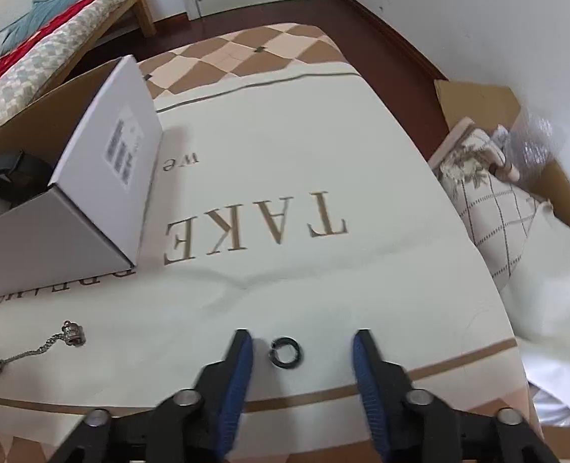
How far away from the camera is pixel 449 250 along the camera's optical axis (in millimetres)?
140

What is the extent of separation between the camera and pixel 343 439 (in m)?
0.101

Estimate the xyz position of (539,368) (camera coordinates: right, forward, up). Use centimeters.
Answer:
(36.9, 30.4, -19.1)

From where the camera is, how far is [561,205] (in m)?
0.451

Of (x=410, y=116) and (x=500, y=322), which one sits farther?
(x=410, y=116)

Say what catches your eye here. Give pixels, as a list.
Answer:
- small black ring (285, 351)

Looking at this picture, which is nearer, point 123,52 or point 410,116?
point 410,116

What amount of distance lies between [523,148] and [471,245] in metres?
0.562

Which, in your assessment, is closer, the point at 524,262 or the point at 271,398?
the point at 271,398

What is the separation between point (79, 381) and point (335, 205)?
0.546 ft

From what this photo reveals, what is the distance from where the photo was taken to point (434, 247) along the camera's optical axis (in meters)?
0.141

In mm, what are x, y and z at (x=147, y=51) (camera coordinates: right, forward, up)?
(-795, 1439, 1050)

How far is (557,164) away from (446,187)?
1.012ft

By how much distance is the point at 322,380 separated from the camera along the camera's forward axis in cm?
11.5

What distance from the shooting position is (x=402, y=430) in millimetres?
63

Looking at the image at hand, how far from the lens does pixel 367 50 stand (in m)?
1.131

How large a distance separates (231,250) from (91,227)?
2.75 inches

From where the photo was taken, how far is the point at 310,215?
0.520 feet
